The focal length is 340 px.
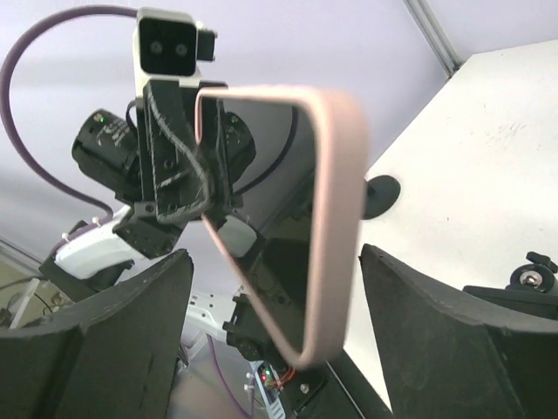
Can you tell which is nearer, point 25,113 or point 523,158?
point 523,158

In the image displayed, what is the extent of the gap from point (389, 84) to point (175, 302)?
0.88 meters

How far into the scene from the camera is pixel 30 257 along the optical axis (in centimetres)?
69.8

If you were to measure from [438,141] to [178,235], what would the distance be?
58.2 centimetres

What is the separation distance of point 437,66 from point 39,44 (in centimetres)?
89.5

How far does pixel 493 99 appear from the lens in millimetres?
671

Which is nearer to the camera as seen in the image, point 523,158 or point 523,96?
point 523,158

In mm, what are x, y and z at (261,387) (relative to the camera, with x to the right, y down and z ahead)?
(-34, 313, 612)

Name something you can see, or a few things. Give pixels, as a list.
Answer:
- phone [288, 236]

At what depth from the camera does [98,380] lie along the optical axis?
72 mm

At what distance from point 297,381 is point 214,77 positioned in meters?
0.62

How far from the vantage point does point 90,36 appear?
0.62 metres

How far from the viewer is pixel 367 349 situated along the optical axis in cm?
50.9

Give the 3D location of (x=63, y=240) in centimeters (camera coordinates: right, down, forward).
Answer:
(-30.8, 3.7, 47.9)

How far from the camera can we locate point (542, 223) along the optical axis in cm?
44.3

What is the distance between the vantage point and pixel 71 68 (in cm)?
63.1

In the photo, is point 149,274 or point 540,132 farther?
point 540,132

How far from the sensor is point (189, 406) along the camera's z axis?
72.7cm
